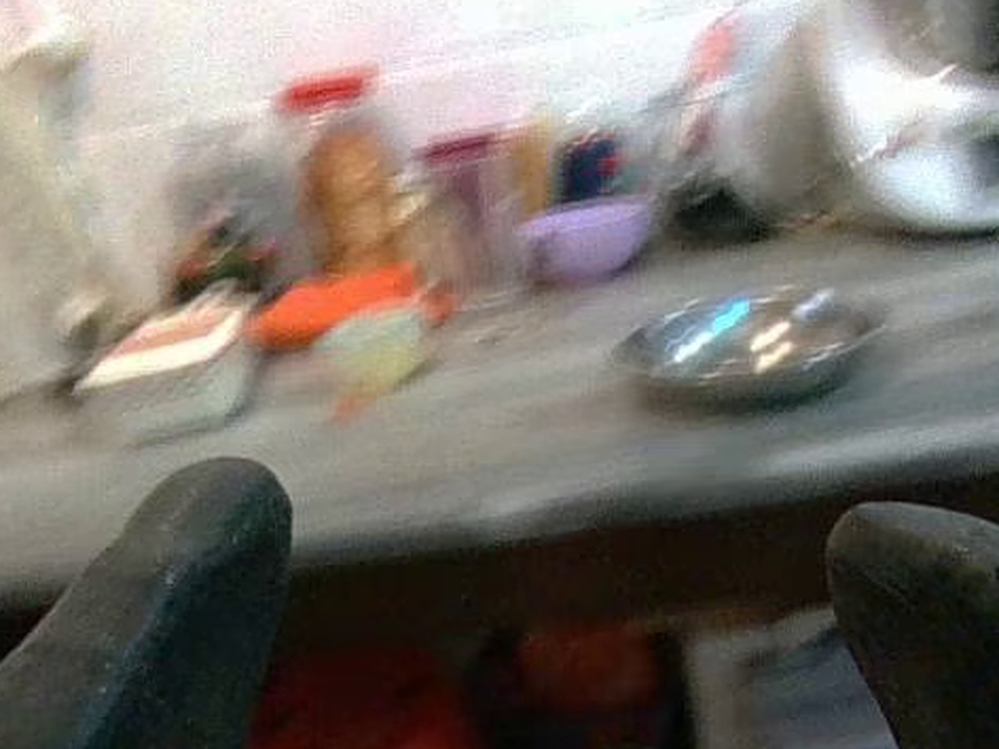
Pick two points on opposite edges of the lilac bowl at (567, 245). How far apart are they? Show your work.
True size ≈ 13.6 cm
Edge pixels: (522, 254), (649, 229)
Size in pixels = √((649 - 522)² + (254 - 229)²) = 129 px
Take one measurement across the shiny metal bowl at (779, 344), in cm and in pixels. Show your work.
True size ≈ 15.3 cm
Edge pixels: (627, 369), (880, 328)
Size in pixels = √((880 - 627)² + (369 - 328)²) = 256 px
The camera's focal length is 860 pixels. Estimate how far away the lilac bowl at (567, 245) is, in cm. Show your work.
Distance = focal length × true size / size in pixels = 860 × 13.6 / 129 = 90.7 cm
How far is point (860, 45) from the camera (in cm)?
82.8
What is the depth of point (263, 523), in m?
0.090
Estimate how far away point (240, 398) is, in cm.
71.3
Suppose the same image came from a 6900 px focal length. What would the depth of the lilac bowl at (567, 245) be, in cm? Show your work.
Distance = focal length × true size / size in pixels = 6900 × 13.6 / 129 = 727.4 cm
